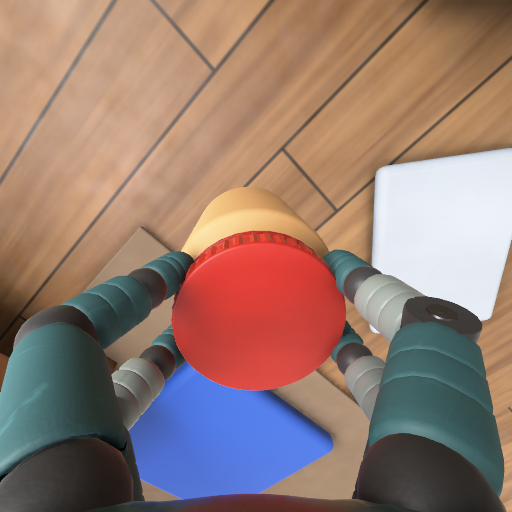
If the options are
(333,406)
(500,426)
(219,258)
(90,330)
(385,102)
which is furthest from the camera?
(500,426)

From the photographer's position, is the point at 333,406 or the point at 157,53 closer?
the point at 157,53

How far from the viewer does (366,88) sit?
35.2 centimetres

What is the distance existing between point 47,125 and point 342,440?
0.83 metres

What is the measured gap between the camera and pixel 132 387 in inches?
3.69

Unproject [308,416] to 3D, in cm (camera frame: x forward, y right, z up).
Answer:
(59.0, 11.8, -36.1)

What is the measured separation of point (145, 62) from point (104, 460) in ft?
1.39

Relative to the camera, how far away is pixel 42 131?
0.36 m

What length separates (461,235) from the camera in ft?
1.34

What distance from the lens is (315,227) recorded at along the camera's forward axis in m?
0.43

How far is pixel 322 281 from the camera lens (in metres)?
0.11

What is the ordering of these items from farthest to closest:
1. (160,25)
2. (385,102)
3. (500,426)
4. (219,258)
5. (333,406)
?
1. (500,426)
2. (333,406)
3. (385,102)
4. (160,25)
5. (219,258)

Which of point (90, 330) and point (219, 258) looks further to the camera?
point (219, 258)

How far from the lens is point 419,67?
0.34 meters

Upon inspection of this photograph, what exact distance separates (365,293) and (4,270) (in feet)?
1.91

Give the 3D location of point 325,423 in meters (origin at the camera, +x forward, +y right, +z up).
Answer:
(0.601, 0.159, -0.384)

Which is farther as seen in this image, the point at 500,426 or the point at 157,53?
the point at 500,426

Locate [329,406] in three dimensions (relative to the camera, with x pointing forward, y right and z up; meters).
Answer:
(0.579, 0.162, -0.332)

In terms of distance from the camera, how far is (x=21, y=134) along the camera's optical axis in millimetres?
364

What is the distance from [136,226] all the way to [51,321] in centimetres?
38.5

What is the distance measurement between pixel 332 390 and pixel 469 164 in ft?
1.56

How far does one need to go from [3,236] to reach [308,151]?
1.632 feet

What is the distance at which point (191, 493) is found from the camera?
0.64 m
